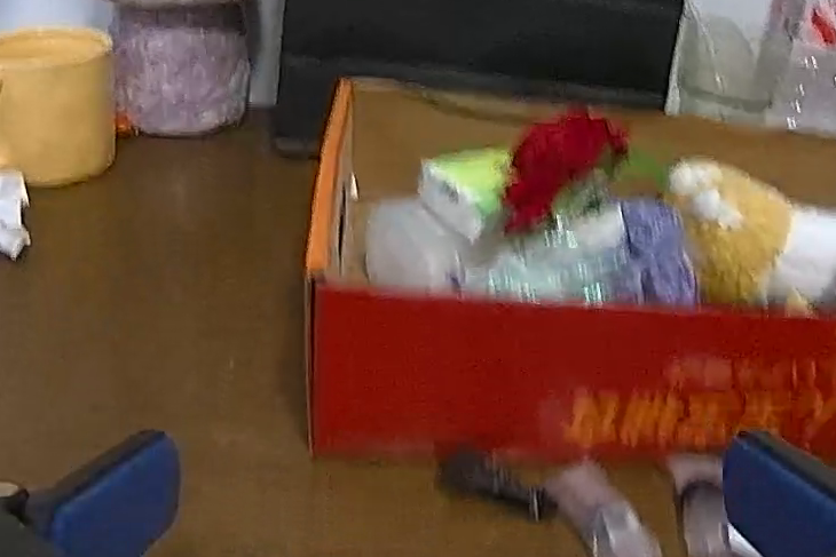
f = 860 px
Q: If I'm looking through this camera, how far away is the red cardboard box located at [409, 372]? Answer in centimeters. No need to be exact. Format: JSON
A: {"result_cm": 28}
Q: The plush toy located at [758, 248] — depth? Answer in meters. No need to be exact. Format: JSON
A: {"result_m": 0.40}
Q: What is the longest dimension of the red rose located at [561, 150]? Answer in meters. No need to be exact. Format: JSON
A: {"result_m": 0.05}
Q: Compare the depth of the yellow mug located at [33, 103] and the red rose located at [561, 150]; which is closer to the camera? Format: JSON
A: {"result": "red rose"}
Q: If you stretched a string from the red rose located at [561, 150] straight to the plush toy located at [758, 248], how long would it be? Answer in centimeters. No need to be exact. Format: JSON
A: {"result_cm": 14}
